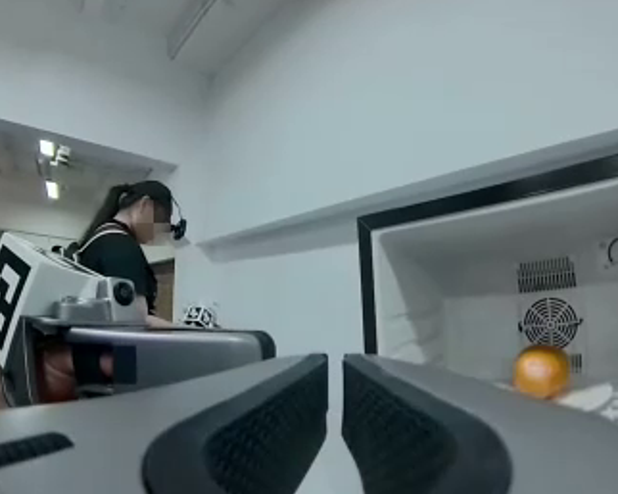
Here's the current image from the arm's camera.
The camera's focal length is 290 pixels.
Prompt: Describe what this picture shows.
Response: A gripper's two dark jaws point forward beside an open white compartment holding a round orange fruit, while a person in a black cap and headset stands at the left near some equipment.

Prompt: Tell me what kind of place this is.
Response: It is an indoor room with plain white walls and ceiling lights visible at the left.

Prompt: which one is more distant the spot at (532,202) or the orange at pixel (542,371)
Response: the orange at pixel (542,371)

Prompt: how far away is the spot at (219,62) from the camera in this shot
Response: 2.42 meters

Prompt: I'd like the distance from the camera to the spot at (325,214).
Response: 1.41 meters

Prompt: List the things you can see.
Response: A dark two-jawed gripper, a round orange fruit, an open white compartment with a fan grille, a person in a cap and headset, and some grey and white equipment.

Prompt: How far off is the spot at (425,37) from whoever took this picture?
Response: 0.96 meters

